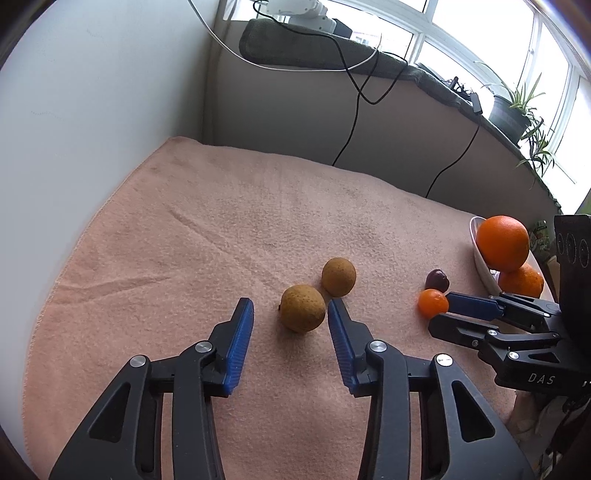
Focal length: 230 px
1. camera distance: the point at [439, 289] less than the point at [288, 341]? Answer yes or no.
No.
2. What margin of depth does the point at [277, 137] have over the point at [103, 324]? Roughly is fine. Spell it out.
Two hundred ninety-one millimetres.
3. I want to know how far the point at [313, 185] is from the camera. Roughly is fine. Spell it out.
Two hundred forty-three millimetres.
